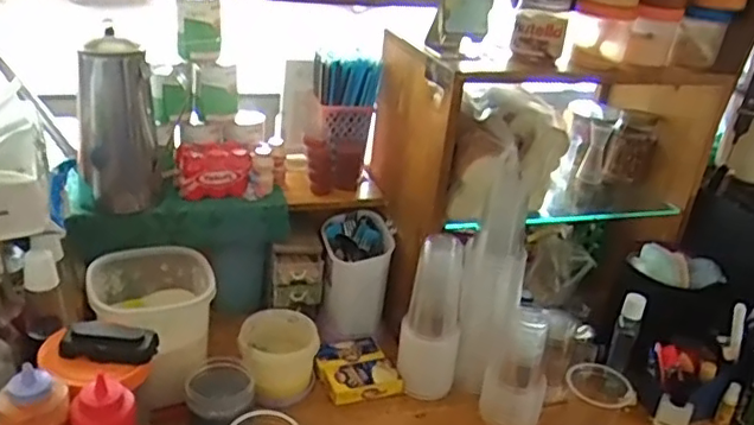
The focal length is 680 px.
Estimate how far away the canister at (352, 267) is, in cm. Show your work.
Edges: (358, 210), (355, 338)
Physical size ≈ 22.3 cm
Apparent size = √((358 − 355)² + (338 − 210)²) = 128 px
Depth = focal length × physical size ÷ apparent size = 680 × 22.3 ÷ 128 = 118.5 cm
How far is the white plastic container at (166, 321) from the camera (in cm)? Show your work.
Edges: (153, 246), (152, 409)
Physical size ≈ 23.4 cm
Apparent size = √((153 − 152)² + (409 − 246)²) = 163 px
Depth = focal length × physical size ÷ apparent size = 680 × 23.4 ÷ 163 = 97.6 cm
